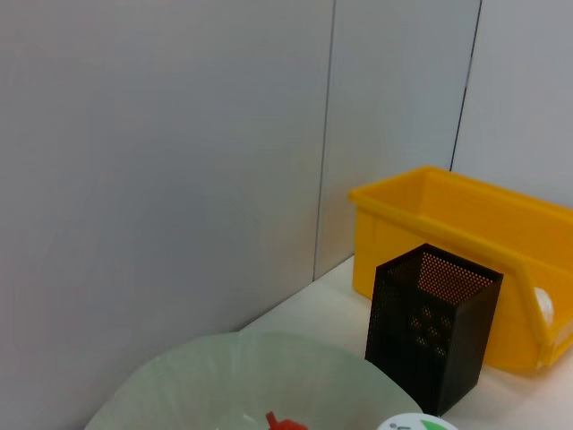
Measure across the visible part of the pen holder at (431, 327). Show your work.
Physical size ≈ 9.6 cm
Opposite edges: (370, 315), (486, 343)
Apparent size = √((486 - 370)² + (343 - 315)²) = 119 px
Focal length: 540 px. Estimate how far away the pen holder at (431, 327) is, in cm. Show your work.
Distance from the camera = focal length × physical size / apparent size = 540 × 9.6 / 119 = 43.6 cm
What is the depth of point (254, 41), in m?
0.428
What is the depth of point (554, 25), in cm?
75.2
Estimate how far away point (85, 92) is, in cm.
32.4
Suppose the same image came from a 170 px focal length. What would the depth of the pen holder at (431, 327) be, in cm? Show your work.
Distance from the camera = focal length × physical size / apparent size = 170 × 9.6 / 119 = 13.7 cm
